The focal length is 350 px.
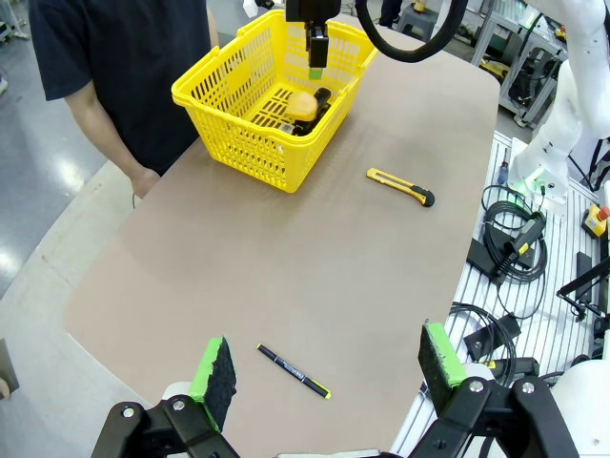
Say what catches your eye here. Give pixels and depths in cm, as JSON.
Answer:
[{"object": "pen", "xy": [294, 371], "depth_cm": 48.7}]

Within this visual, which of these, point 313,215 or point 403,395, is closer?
point 403,395

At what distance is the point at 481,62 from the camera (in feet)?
6.777

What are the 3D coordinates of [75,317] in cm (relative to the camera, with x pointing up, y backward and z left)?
(-14.9, -50.1, 39.9)

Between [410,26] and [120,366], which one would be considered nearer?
[120,366]

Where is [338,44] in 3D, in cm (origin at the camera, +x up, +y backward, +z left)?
(39.0, -64.6, -7.4)

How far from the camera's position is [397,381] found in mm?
493

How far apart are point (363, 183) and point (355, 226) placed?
0.099 metres

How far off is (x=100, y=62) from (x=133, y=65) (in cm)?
7.1

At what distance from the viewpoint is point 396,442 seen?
22.15 inches

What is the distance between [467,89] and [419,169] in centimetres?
39.1

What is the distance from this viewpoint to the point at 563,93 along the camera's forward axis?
0.613 meters

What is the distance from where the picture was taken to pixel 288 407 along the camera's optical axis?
468 mm

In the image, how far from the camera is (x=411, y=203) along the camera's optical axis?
64.9 centimetres

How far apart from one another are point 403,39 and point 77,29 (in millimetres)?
915

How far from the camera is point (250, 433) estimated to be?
0.446m

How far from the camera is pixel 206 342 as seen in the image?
50.6 cm

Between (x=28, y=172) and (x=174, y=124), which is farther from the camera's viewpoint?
(x=28, y=172)
